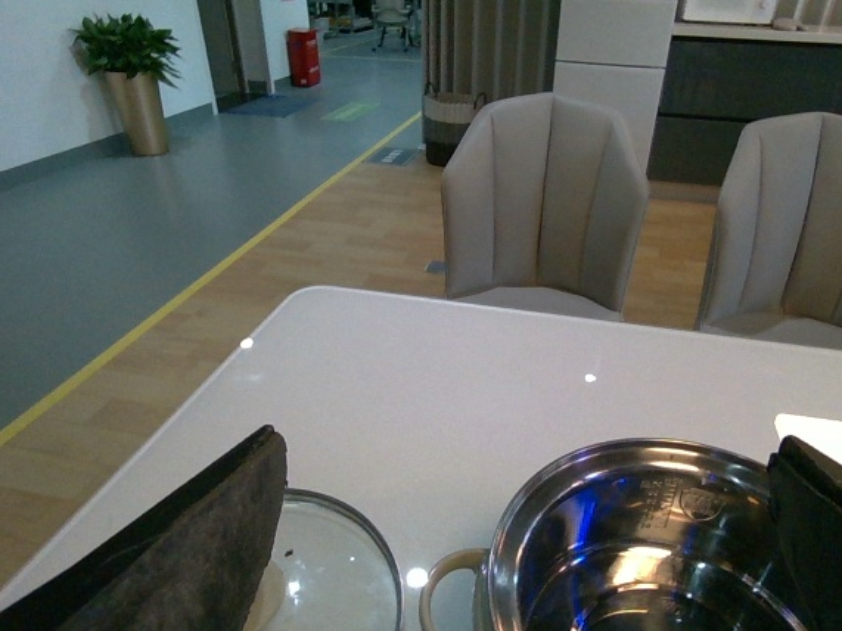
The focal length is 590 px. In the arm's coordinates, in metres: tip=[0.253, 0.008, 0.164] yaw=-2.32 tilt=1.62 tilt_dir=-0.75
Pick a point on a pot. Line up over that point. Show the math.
Pot: pixel (634, 555)
Going straight down, the gripper lands: below the picture
Error right in the picture ≈ 0.114 m
Error up in the picture ≈ 0.208 m
Picture right, in the arm's axes = (cos(yaw), sin(yaw)) = (cos(-2.32), sin(-2.32)) = (-0.681, -0.732)
Picture up, in the arm's axes = (-sin(yaw), cos(yaw)) = (0.732, -0.681)
Move = error right × picture right + error up × picture up = 0.114 × (-0.681, -0.732) + 0.208 × (0.732, -0.681) = (0.075, -0.225) m
New position = tip + move = (0.253, 0.008) + (0.075, -0.225) = (0.328, -0.217) m
Distance to move = √(0.075² + (-0.225)²) = 0.237 m
Lined up before moving (within 0.02 m)? 0.237 ≥ 0.02, so no
